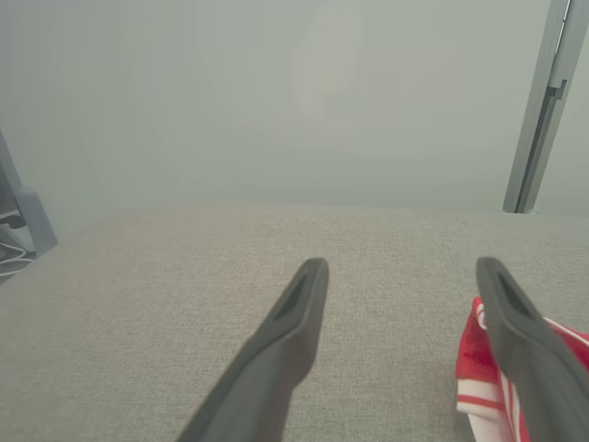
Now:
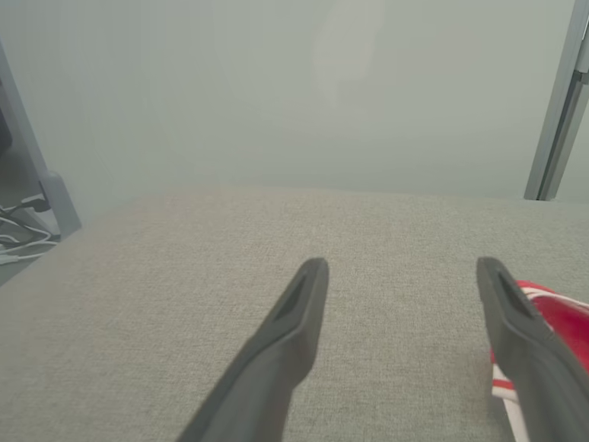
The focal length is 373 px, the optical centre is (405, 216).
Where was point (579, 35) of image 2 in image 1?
[552, 52]
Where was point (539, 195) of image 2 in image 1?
[518, 206]
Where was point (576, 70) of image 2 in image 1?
[549, 85]
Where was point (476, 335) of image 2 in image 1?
[446, 350]
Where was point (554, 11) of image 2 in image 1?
[527, 28]
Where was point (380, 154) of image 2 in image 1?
[360, 168]
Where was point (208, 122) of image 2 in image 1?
[187, 137]
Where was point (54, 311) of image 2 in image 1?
[23, 333]
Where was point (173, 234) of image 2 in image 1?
[147, 253]
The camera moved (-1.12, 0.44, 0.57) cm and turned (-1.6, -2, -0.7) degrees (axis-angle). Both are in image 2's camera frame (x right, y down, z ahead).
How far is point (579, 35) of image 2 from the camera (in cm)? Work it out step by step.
Same point in image 1: (552, 52)
Lens distortion: small
Without the rotation = (552, 52) rotated by (1.6, 2, 0.7) degrees = (571, 39)
Parallax in x = 571 - 579 = -8 px, too small to triangulate
Depth: about 60.3 cm
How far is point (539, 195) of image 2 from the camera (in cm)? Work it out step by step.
Same point in image 1: (518, 206)
Lens distortion: small
Without the rotation = (518, 206) rotated by (1.6, 2, 0.7) degrees = (533, 197)
Parallax in x = 533 - 539 = -6 px, too small to triangulate
Depth: about 75.3 cm
